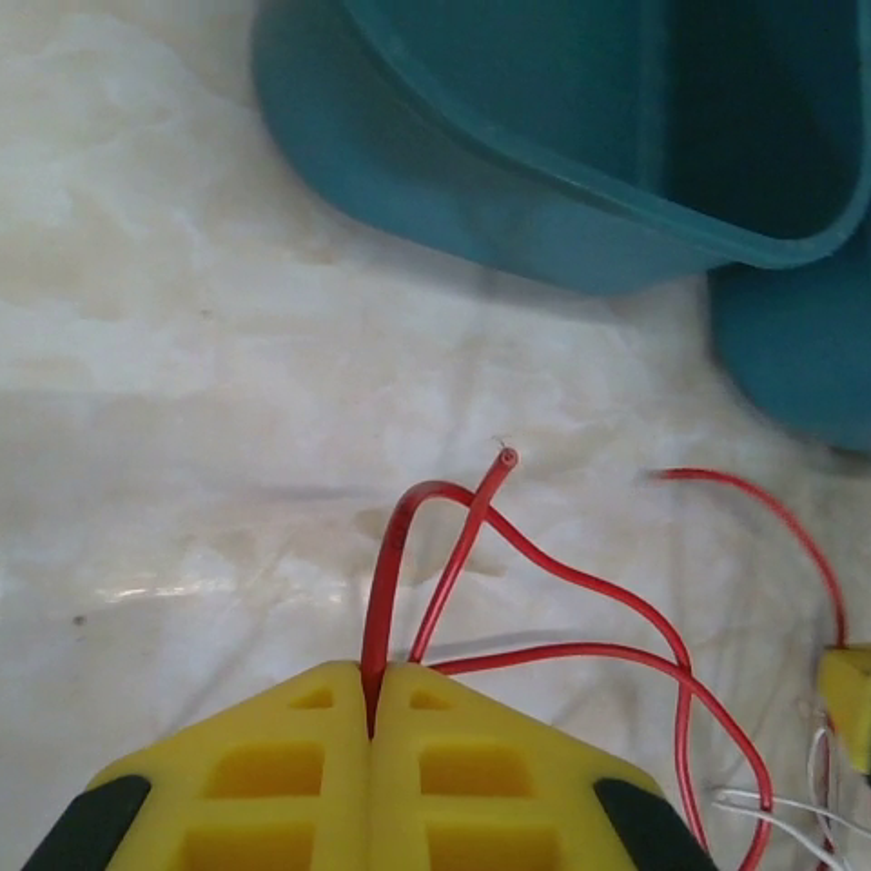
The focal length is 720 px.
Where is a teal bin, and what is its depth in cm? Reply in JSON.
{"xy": [592, 146], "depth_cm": 22.9}
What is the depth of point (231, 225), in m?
0.175
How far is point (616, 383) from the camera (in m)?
0.224
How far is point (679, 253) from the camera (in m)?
0.164
